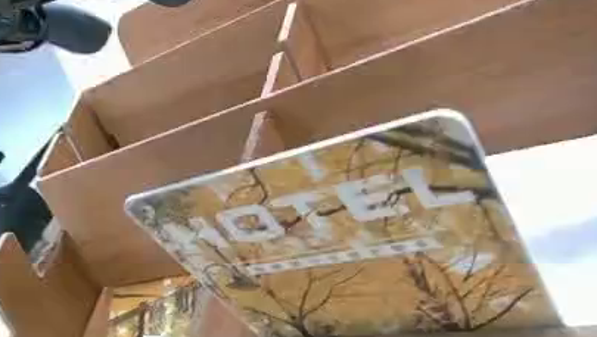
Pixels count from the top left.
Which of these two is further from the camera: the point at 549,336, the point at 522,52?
The point at 522,52
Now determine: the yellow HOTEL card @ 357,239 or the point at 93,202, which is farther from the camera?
The point at 93,202
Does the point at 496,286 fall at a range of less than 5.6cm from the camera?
No
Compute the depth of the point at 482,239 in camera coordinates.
8.7cm
